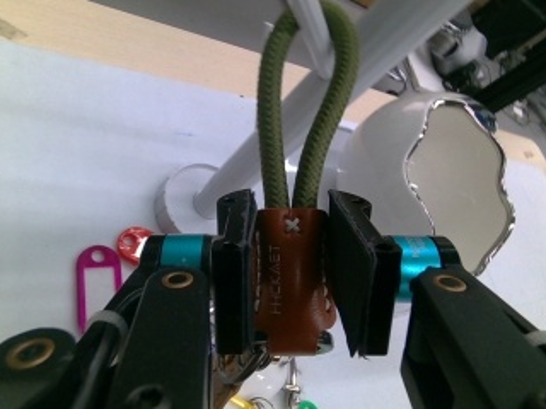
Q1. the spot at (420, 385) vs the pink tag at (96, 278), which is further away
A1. The pink tag at (96, 278), I'd say.

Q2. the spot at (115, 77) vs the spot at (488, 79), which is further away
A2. The spot at (488, 79), I'd say.

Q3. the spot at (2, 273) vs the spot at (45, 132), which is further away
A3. The spot at (45, 132), I'd say.

